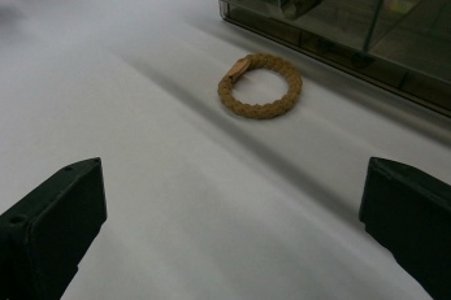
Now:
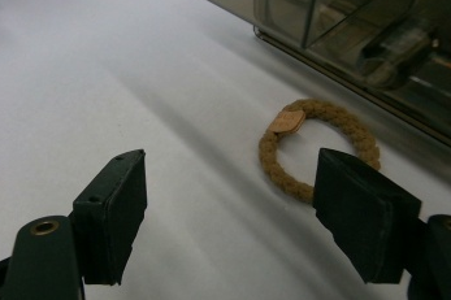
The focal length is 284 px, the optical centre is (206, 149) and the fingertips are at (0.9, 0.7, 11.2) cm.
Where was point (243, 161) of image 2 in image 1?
[207, 98]
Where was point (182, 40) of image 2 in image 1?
[167, 28]
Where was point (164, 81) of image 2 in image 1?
[153, 55]
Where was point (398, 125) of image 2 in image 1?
[324, 68]
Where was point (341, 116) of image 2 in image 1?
[277, 62]
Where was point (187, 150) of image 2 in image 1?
[169, 95]
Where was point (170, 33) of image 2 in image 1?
[159, 23]
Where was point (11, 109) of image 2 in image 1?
[39, 83]
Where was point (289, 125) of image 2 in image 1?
[237, 69]
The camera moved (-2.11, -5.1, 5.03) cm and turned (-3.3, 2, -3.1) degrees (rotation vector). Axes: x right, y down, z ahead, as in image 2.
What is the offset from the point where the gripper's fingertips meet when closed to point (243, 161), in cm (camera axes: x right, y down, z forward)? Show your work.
Same point in image 1: (207, 98)
Lens distortion: small
Corrected for the turn = (207, 98) rotated by (3.3, -2, 3.1) degrees = (200, 81)
Shift in y = 81 - 161 = -80 px
Pixels from centre = 81 - 149 = -68 px
Depth = (focal length * move down - pixels from centre * move ahead) / shift = (284 * (-5.1) - (-68) * 5.03) / (-80) = (-1448.4 - (-342.04)) / (-80) = -1106.36 / (-80) = 13.8 cm
Right of the camera = (x - centre x) * depth / focal length = (243 - 206) * 13.8 / 284 = 1.8 cm
Down from the camera = (y - centre y) * depth / focal length = (161 - 149) * 13.8 / 284 = 0.6 cm
From the fingertips = (right, down, depth) - fingertips = (1.8, 0.6, 13.8) - (0.9, 0.7, 11.2) = (0.9, -0.1, 2.6) cm
If I closed now, would that point be between the fingertips? no
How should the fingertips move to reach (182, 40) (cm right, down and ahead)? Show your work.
Same point in image 1: (167, 28)
Lens distortion: small
Corrected for the turn = (167, 28) rotated by (3.3, -2, 3.1) degrees = (163, 5)
Shift in y = 5 - 40 = -35 px
Pixels from centre = 5 - 149 = -144 px
Depth = (focal length * move down - pixels from centre * move ahead) / shift = (284 * (-5.1) - (-144) * 5.03) / (-35) = (-1448.4 - (-724.32)) / (-35) = -724.08 / (-35) = 20.7 cm
Right of the camera = (x - centre x) * depth / focal length = (182 - 206) * 20.7 / 284 = -1.7 cm
Down from the camera = (y - centre y) * depth / focal length = (40 - 149) * 20.7 / 284 = -7.9 cm
From the fingertips = (right, down, depth) - fingertips = (-1.7, -7.9, 20.7) - (0.9, 0.7, 11.2) = (-2.6, -8.6, 9.5) cm
If I closed now, would that point be between the fingertips? no
